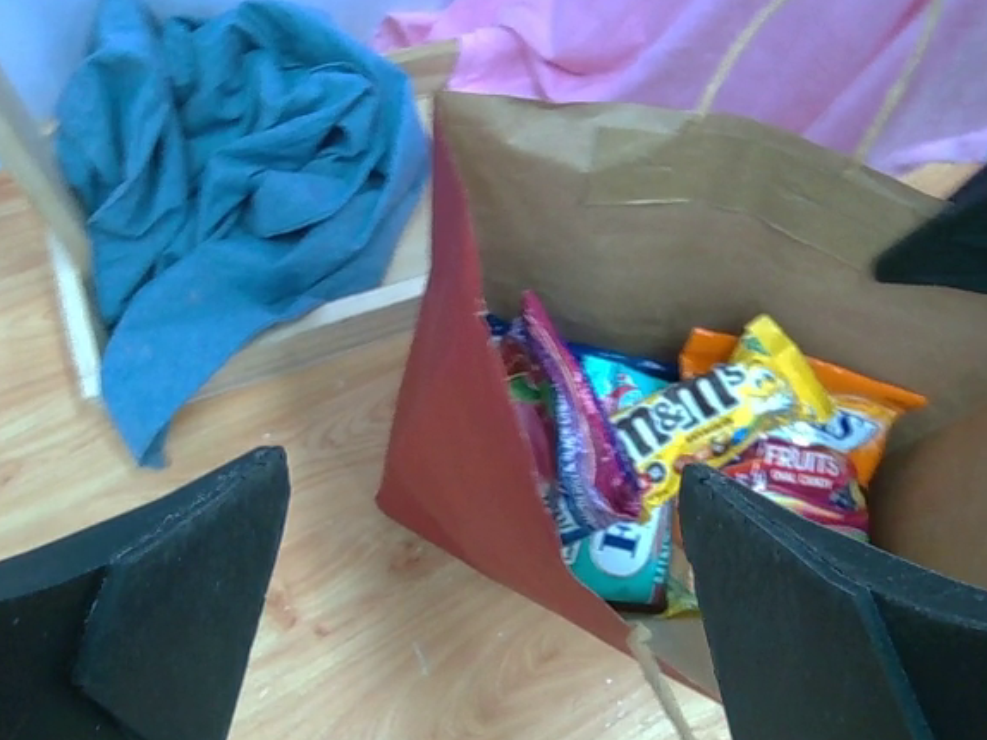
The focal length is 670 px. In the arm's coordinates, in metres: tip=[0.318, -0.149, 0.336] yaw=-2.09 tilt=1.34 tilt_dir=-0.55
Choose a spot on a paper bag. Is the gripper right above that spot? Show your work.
Paper bag: at (654, 222)
Going straight down, the gripper lands at: (436, 632)
Offset right in the picture: about 0.095 m
Offset up in the picture: about 0.176 m
Picture right, in the arm's axes = (cos(yaw), sin(yaw)) = (cos(-2.09), sin(-2.09)) = (-0.496, -0.868)
Picture up, in the arm's axes = (-sin(yaw), cos(yaw)) = (0.868, -0.496)
Move = offset right * picture right + offset up * picture up = 0.095 * (-0.496, -0.868) + 0.176 * (0.868, -0.496) = (0.106, -0.170) m
New position = tip + move = (0.318, -0.149) + (0.106, -0.170) = (0.424, -0.319) m
Length of the move = sqrt(0.106^2 + (-0.170)^2) = 0.200 m
Lined up (within 0.02 m)? 0.200 >= 0.02, so no
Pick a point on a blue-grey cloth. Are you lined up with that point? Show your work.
Blue-grey cloth: at (241, 152)
Going straight down, the gripper lands at: (436, 632)
Offset right in the picture: about -0.154 m
Offset up in the picture: about 0.297 m
Picture right, in the arm's axes = (cos(yaw), sin(yaw)) = (cos(-2.09), sin(-2.09)) = (-0.496, -0.868)
Picture up, in the arm's axes = (-sin(yaw), cos(yaw)) = (0.868, -0.496)
Move = offset right * picture right + offset up * picture up = -0.154 * (-0.496, -0.868) + 0.297 * (0.868, -0.496) = (0.334, -0.014) m
New position = tip + move = (0.318, -0.149) + (0.334, -0.014) = (0.652, -0.163) m
Length of the move = sqrt(0.334^2 + (-0.014)^2) = 0.334 m
Lined up (within 0.02 m)? 0.334 >= 0.02, so no
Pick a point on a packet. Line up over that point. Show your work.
Packet: at (869, 403)
Going straight down, the gripper lands at: (436, 632)
Offset right in the picture: about 0.241 m
Offset up in the picture: about 0.117 m
Picture right, in the arm's axes = (cos(yaw), sin(yaw)) = (cos(-2.09), sin(-2.09)) = (-0.496, -0.868)
Picture up, in the arm's axes = (-sin(yaw), cos(yaw)) = (0.868, -0.496)
Move = offset right * picture right + offset up * picture up = 0.241 * (-0.496, -0.868) + 0.117 * (0.868, -0.496) = (-0.018, -0.267) m
New position = tip + move = (0.318, -0.149) + (-0.018, -0.267) = (0.300, -0.416) m
Length of the move = sqrt((-0.018)^2 + (-0.267)^2) = 0.268 m
Already lined up (within 0.02 m)? 0.268 >= 0.02, so no
